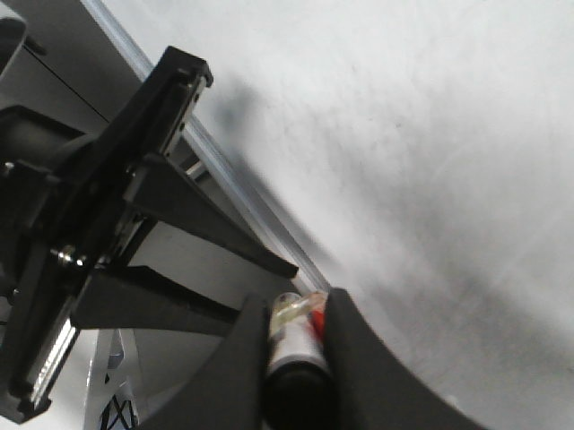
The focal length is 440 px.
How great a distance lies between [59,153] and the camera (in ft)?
0.531

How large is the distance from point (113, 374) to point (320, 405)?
1.454 feet

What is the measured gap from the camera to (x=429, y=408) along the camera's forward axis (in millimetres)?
65

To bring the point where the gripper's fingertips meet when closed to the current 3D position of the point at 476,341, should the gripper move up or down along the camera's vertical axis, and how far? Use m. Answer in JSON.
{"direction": "down", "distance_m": 0.022}

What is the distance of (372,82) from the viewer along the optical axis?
18.5cm

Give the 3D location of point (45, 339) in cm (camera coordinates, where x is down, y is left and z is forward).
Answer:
(5.1, 9.3, 16.9)

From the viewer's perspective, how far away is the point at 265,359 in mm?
83

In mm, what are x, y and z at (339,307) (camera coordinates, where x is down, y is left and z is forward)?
(23, -11, 98)

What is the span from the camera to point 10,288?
161mm

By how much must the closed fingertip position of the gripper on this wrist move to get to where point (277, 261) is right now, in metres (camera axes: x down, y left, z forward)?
(-0.010, 0.006, 0.055)

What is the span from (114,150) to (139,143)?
0.015m

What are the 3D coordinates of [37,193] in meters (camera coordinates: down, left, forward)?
(-0.004, 0.087, 0.151)

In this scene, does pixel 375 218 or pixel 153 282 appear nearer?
pixel 153 282

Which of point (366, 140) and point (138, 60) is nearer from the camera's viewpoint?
point (366, 140)

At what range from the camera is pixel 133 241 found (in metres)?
0.197

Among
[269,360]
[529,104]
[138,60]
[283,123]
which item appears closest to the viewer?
[269,360]

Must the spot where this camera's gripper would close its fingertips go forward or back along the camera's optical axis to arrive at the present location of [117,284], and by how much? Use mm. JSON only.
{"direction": "forward", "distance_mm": 43}

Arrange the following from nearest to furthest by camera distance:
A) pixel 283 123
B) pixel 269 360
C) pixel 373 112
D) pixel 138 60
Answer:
1. pixel 269 360
2. pixel 373 112
3. pixel 283 123
4. pixel 138 60

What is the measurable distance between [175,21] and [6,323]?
0.715 feet

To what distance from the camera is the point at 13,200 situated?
0.152 m

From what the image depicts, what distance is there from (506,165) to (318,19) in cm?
10.4

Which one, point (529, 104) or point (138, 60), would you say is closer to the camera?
point (529, 104)

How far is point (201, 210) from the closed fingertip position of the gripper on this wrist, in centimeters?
6.8

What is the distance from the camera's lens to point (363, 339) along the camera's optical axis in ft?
0.285

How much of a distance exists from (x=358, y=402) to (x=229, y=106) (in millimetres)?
231

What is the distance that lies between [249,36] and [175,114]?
76mm

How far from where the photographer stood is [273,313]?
0.335ft
